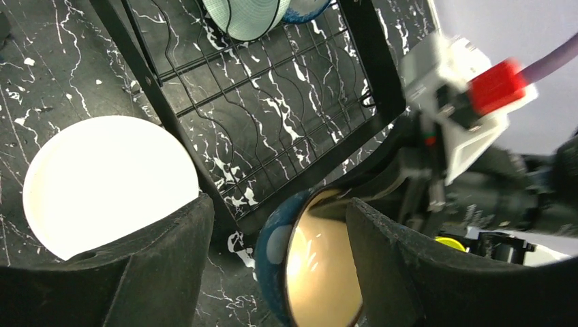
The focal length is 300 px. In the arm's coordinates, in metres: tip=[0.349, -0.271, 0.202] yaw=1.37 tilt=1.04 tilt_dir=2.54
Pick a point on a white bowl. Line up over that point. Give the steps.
White bowl: pixel (111, 180)
Where the gripper would land: (182, 188)
Offset right in the image ~ -0.067 m
Offset up in the image ~ 0.010 m
Image right, in the arm's axes = (cos(yaw), sin(yaw)) = (cos(1.37), sin(1.37)) = (0.199, 0.980)
Image up, in the arm's axes = (-sin(yaw), cos(yaw)) = (-0.980, 0.199)
Move = offset right * image right + offset up * image up = -0.067 * (0.199, 0.980) + 0.010 * (-0.980, 0.199) = (-0.023, -0.064) m
New position = tip + move = (0.349, -0.271) + (-0.023, -0.064) = (0.326, -0.335) m
Length of the move = sqrt((-0.023)**2 + (-0.064)**2) = 0.068 m
Lined up to begin with (within 0.02 m)? 0.068 >= 0.02, so no
